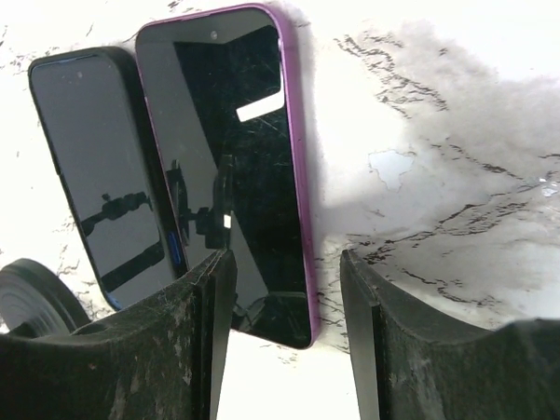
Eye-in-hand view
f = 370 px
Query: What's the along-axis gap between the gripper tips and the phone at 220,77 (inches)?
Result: About 1.8 in.
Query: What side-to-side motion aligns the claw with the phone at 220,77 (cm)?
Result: Left 2.4 cm.
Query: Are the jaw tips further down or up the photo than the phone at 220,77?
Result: Down.
